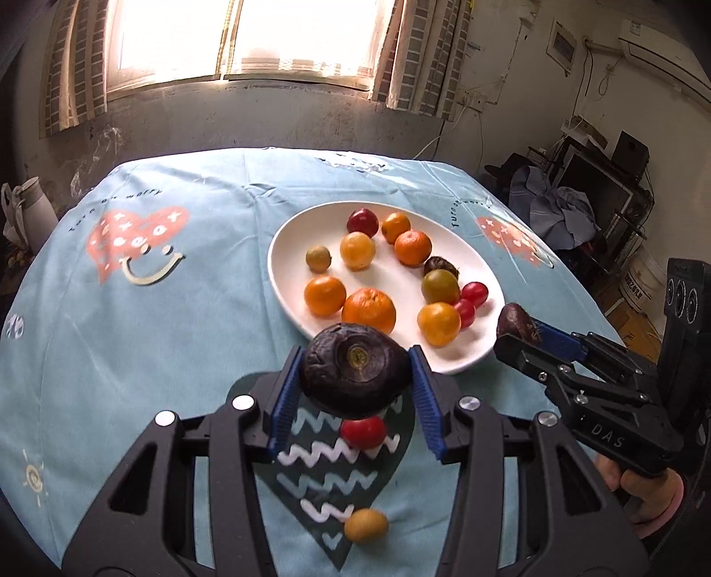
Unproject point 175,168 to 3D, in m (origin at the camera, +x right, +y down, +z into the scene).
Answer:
(-0.330, -0.207, 0.391)

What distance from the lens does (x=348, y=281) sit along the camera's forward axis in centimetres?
28.6

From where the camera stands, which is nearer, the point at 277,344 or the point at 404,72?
the point at 277,344

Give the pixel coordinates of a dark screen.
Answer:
(590, 187)

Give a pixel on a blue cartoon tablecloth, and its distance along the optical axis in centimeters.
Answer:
(177, 319), 20.2 centimeters

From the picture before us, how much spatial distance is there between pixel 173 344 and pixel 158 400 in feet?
0.167

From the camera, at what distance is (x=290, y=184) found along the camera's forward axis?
0.396 metres

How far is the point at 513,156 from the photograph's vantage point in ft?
3.399

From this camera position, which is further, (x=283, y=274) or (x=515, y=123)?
(x=515, y=123)

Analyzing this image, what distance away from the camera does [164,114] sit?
66.3 cm

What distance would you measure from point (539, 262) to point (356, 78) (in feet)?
2.934

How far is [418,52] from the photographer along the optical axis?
0.622 meters

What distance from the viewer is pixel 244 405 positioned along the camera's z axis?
0.242 ft

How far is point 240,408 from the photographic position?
2.84 inches

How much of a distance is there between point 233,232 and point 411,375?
0.870 ft

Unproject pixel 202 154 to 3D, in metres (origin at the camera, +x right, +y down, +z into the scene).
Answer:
(-0.316, -0.263, 0.456)

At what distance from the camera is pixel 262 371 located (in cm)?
19.7

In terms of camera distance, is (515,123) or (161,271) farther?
(515,123)

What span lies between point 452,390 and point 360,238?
220 mm
